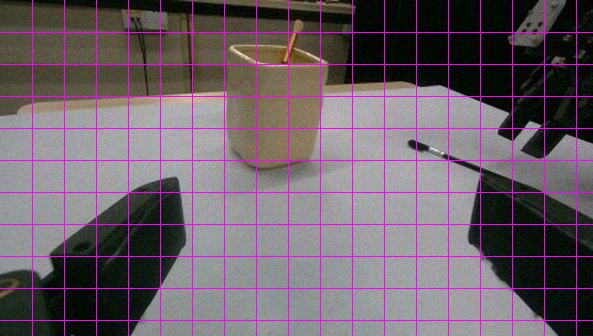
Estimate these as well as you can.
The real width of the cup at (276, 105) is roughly 3.8 inches.
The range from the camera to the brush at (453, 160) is 15.4 inches.
